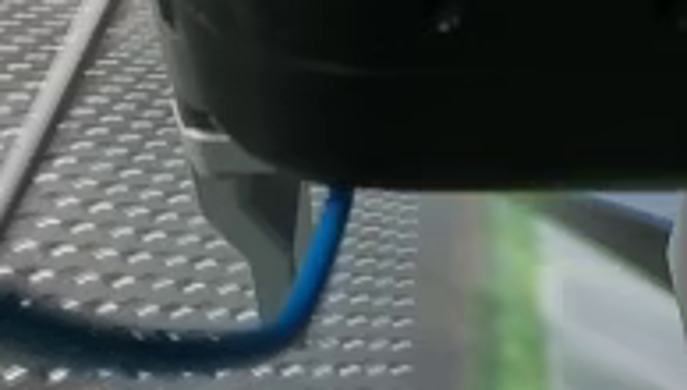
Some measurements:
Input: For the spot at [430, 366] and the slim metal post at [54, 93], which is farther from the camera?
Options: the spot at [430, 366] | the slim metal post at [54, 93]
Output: the spot at [430, 366]
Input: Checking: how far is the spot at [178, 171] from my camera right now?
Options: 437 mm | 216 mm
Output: 437 mm
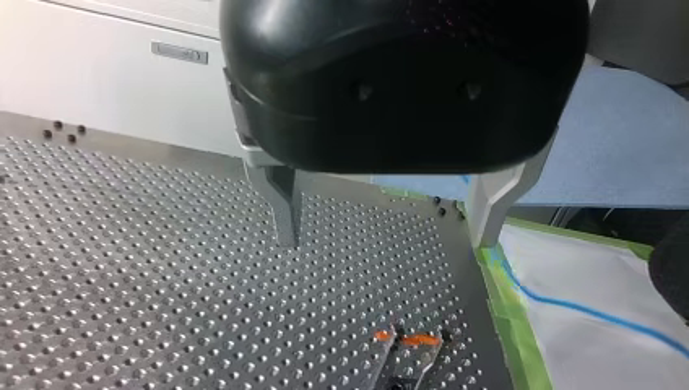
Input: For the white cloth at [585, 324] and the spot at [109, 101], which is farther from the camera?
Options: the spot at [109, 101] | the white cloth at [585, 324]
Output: the spot at [109, 101]
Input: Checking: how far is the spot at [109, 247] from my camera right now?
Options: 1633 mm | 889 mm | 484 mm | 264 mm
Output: 484 mm
